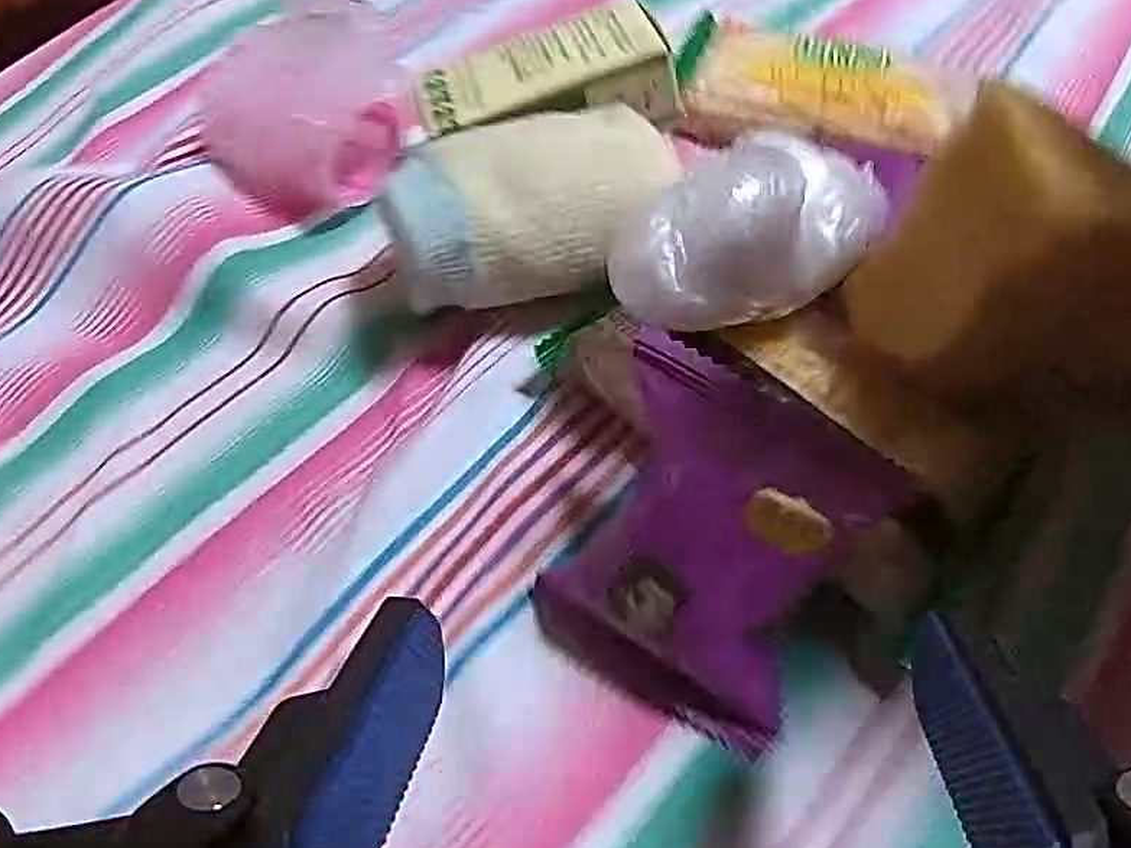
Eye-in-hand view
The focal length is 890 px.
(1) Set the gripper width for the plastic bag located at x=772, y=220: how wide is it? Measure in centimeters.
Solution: roughly 3.3cm
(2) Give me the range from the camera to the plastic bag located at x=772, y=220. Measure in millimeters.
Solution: roughly 165mm
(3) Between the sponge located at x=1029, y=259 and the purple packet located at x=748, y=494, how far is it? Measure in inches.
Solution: roughly 2.4in
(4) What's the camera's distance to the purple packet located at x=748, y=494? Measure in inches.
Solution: roughly 5.7in
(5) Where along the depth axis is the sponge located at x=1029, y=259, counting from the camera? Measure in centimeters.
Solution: roughly 13.9cm
